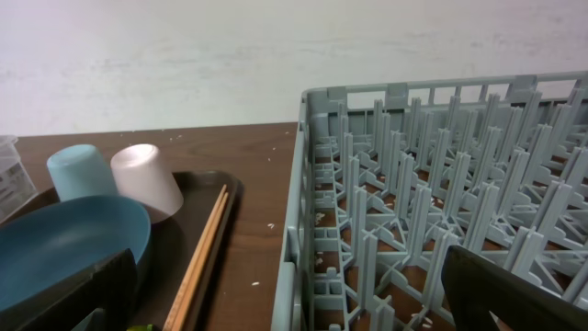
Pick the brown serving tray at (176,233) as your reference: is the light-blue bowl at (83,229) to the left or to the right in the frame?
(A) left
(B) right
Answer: (A) left
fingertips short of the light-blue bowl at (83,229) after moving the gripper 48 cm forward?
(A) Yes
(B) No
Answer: (B) No
